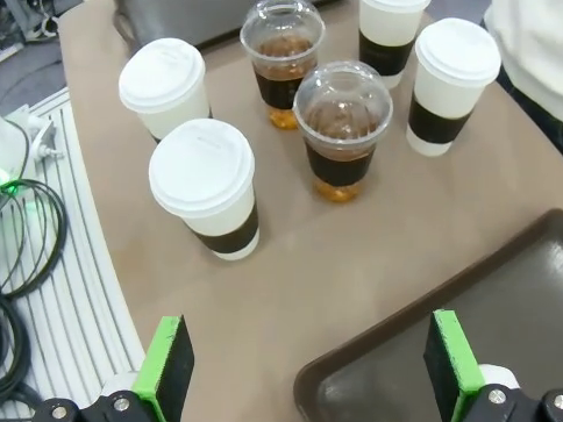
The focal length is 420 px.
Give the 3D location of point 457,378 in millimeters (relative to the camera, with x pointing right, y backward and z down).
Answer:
(45, -97, 44)

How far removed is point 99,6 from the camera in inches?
28.07

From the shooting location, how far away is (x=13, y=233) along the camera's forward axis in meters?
0.674

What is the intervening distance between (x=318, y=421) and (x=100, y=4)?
80.6 cm

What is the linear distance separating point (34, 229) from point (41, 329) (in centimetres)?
18.2

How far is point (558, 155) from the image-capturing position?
497 millimetres

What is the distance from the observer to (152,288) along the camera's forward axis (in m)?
0.465

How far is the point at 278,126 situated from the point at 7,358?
0.580 metres

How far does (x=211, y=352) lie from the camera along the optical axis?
16.91 inches

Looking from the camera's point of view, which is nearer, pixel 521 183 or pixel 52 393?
pixel 521 183

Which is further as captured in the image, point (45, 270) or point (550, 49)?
point (45, 270)

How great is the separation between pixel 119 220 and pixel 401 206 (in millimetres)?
347

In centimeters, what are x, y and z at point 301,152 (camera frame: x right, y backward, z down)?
(2.5, -52.6, -7.3)

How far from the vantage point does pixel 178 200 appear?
1.057 feet

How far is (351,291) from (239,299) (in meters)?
0.123

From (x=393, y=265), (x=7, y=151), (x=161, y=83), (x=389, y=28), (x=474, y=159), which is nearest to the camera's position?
(x=161, y=83)

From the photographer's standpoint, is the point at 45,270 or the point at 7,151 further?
the point at 7,151

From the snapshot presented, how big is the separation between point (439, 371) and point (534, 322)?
1.253 feet

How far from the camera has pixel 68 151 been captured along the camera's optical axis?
0.743 metres

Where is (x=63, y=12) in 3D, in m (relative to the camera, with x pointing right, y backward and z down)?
(-1.284, -2.029, -1.134)

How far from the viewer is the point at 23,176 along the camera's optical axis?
711 millimetres

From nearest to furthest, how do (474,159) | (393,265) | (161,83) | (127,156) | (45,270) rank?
(161,83) < (393,265) < (474,159) < (127,156) < (45,270)

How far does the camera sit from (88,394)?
1.798 ft
